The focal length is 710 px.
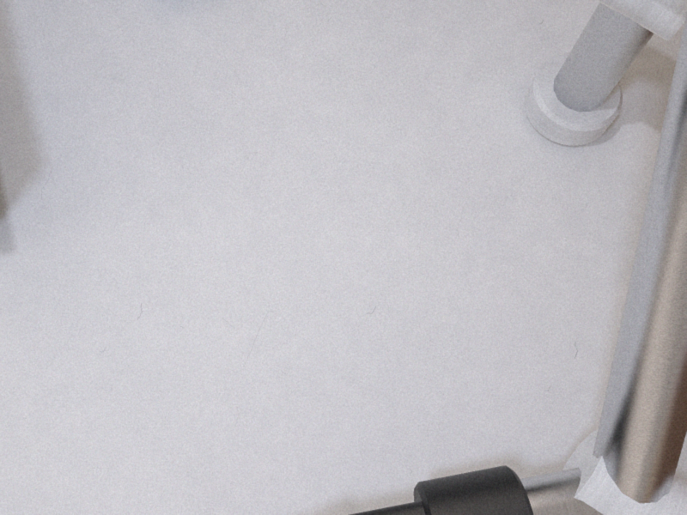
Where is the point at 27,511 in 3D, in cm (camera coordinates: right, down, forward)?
(-24.1, 19.4, 54.2)

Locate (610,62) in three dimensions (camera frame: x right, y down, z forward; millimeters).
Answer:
(217, -159, 576)

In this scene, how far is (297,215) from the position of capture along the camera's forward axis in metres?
0.635

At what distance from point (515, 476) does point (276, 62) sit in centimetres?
44.2

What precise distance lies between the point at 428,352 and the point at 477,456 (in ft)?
0.303

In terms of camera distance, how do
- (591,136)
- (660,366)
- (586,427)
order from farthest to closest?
(591,136), (586,427), (660,366)

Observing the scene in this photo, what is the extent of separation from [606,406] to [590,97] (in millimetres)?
304

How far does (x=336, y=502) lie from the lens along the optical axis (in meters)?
0.557

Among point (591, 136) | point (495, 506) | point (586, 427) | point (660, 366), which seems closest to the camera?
point (660, 366)

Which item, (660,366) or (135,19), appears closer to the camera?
(660,366)

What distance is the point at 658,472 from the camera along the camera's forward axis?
16.81 inches

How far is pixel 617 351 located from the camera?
1.385 ft

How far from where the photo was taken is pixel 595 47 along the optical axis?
57.3 centimetres

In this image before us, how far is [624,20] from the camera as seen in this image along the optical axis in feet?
1.746

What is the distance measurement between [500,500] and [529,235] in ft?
0.906

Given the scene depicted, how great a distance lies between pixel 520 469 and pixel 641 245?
255 mm

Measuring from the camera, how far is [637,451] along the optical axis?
42.3 cm

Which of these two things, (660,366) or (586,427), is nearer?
(660,366)

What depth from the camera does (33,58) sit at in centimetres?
67.4

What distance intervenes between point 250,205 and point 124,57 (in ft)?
0.649

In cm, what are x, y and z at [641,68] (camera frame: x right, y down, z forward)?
(29.8, -18.9, 70.9)

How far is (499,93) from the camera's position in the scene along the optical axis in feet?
2.264

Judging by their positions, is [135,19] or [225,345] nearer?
[225,345]
